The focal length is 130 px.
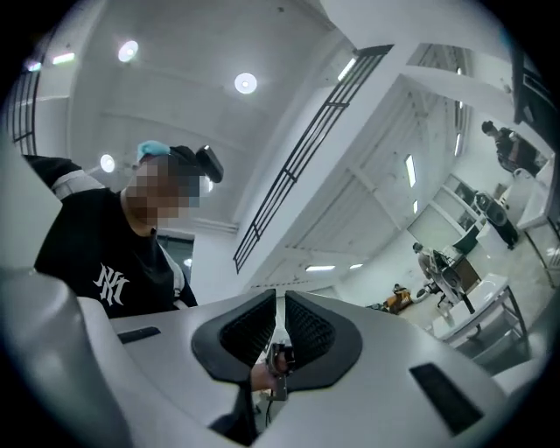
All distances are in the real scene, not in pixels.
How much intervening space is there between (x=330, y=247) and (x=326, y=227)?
0.958 m

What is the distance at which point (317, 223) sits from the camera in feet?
8.135

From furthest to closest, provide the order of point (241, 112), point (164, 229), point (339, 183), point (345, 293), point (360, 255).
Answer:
point (345, 293) → point (360, 255) → point (164, 229) → point (241, 112) → point (339, 183)

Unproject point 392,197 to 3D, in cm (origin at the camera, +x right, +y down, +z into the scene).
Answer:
(281.3, -74.5, 272.5)

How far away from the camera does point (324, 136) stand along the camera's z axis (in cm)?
182.3

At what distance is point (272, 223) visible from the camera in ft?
7.517

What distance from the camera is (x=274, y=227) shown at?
7.286 feet

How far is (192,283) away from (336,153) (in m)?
3.938

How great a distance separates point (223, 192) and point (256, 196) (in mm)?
1158

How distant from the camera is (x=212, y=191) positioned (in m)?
3.741

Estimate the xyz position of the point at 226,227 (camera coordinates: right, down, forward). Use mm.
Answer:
(-1940, 14, 4459)

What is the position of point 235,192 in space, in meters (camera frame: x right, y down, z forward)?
(-1.455, -1.110, 4.036)

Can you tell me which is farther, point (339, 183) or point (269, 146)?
point (269, 146)

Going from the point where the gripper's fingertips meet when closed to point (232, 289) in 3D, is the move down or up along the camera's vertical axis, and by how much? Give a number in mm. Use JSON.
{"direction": "down", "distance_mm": 1631}

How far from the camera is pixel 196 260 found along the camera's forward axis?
3.287 meters

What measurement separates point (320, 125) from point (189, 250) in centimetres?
464.7

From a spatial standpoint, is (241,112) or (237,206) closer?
(241,112)

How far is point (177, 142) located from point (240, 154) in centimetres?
178.6

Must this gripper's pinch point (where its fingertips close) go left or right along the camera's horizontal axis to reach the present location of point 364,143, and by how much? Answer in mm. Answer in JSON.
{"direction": "right", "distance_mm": 1009}

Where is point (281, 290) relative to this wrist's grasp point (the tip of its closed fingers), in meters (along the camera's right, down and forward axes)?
(0.010, 2.076, 4.016)

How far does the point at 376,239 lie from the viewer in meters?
4.157

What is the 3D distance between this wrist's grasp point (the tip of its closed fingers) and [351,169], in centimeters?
198.3

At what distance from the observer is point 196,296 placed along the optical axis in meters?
2.632

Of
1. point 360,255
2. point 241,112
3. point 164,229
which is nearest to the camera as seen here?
point 241,112

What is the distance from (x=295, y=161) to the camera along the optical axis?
7.603 feet

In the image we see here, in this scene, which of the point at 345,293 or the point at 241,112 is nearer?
the point at 241,112

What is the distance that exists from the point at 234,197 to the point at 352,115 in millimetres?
3804
